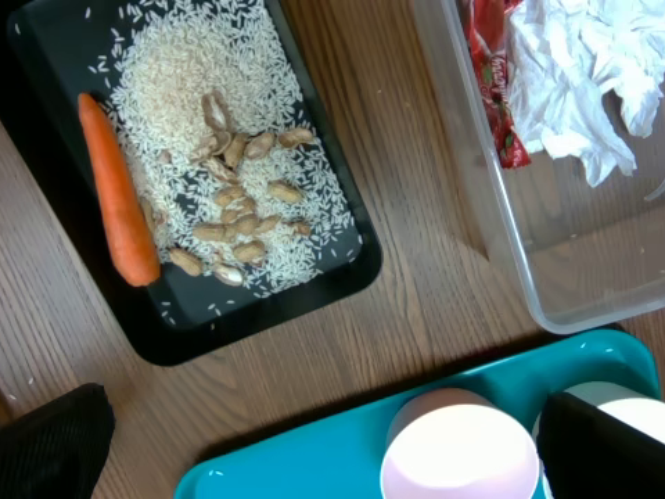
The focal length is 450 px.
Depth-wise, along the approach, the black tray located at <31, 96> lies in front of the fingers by 244 millimeters.
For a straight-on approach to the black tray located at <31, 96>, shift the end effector 200 millimeters left and 34 millimeters up.
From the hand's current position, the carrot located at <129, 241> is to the left.
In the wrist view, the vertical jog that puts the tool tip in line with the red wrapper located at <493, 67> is 53 millimeters up.
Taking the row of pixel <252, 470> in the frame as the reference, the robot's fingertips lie above it.
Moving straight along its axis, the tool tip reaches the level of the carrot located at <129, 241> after 208 millimeters.
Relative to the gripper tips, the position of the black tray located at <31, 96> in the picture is higher.
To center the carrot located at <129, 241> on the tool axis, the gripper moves 136 millimeters left and 58 millimeters down.
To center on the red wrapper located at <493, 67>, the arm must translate right.
